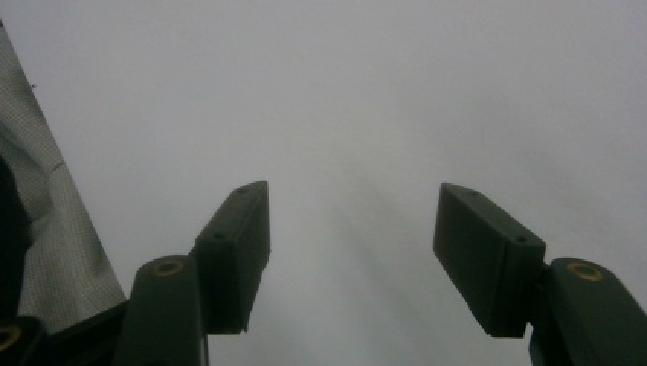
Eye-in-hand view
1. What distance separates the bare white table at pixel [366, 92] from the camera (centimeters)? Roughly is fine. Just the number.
19
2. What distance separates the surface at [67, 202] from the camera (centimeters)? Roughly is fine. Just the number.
24
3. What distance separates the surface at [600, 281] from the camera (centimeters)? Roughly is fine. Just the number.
6
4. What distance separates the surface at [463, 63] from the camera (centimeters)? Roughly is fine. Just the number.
19
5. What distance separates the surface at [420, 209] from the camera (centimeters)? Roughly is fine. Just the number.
17
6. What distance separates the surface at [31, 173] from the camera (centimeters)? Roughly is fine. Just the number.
28
